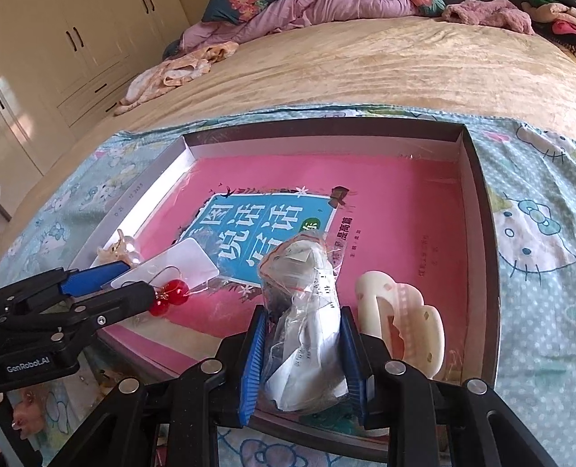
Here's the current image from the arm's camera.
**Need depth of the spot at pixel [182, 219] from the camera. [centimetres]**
The depth is 24.7 cm.

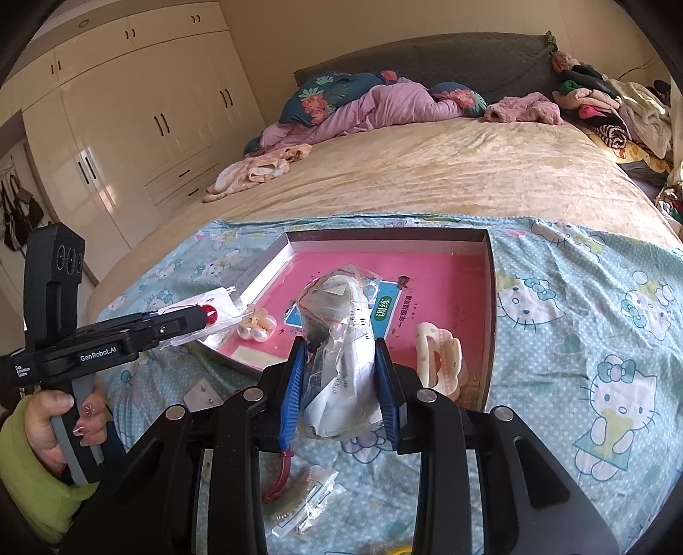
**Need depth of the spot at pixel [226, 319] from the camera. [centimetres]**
The depth is 20.4 cm.

